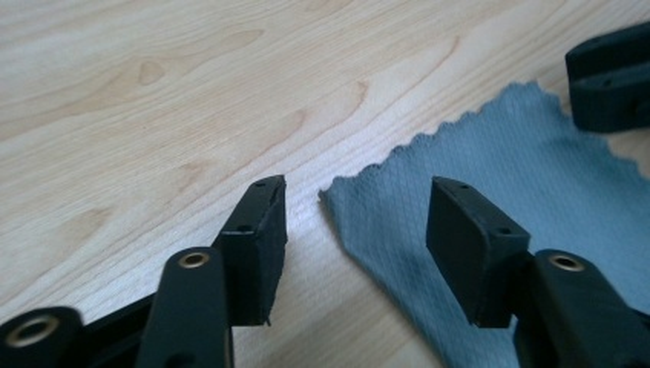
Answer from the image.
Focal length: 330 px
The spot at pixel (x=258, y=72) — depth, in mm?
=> 155
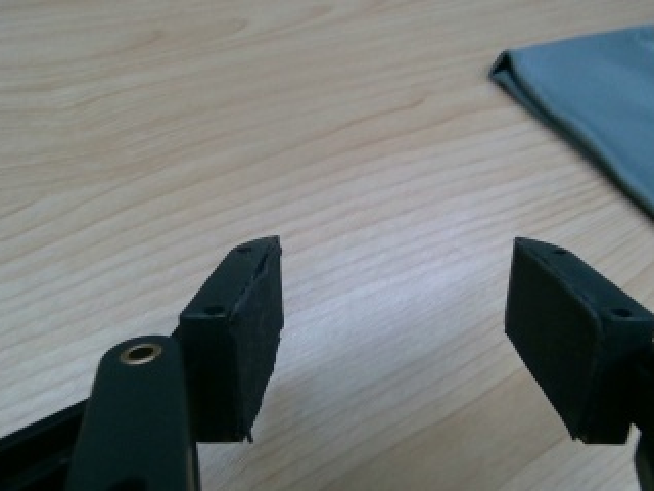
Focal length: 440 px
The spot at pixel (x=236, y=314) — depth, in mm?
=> 70
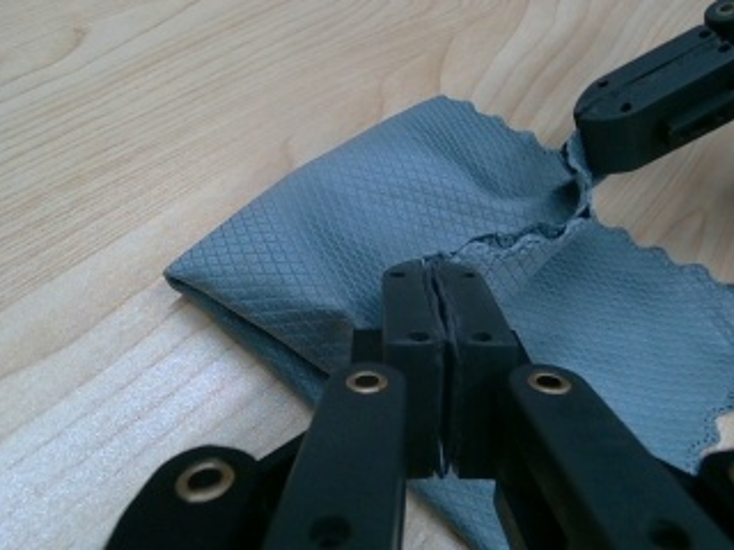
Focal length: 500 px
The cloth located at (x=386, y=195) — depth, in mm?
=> 135
